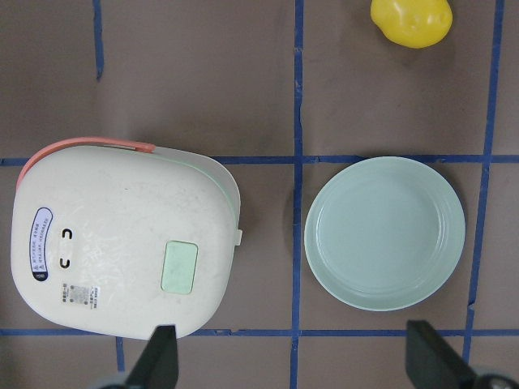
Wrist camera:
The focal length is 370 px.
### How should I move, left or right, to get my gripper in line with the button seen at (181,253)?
Left

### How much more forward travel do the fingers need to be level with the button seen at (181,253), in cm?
~14.7 centimeters

